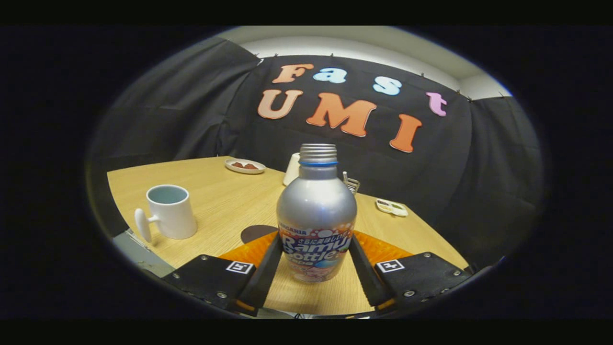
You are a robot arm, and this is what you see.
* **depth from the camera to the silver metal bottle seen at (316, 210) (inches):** 4.0
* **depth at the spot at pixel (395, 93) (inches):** 28.3
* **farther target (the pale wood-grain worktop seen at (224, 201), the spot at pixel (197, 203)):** pale wood-grain worktop seen at (224, 201)
